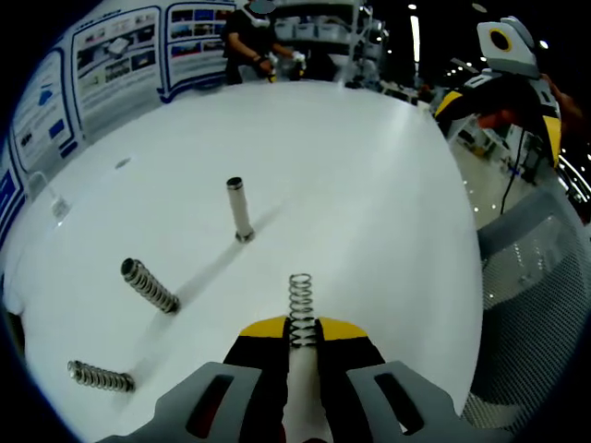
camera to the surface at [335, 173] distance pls Approximately 0.242 m.
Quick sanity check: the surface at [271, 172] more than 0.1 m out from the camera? Yes.
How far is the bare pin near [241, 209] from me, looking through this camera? Approximately 0.137 m.
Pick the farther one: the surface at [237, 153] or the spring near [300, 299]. The surface at [237, 153].
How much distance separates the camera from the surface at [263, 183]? Approximately 0.218 m.
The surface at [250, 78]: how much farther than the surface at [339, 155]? Approximately 0.776 m.
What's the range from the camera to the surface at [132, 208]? Approximately 0.179 m.
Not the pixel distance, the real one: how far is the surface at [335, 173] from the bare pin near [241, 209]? Approximately 0.148 m.
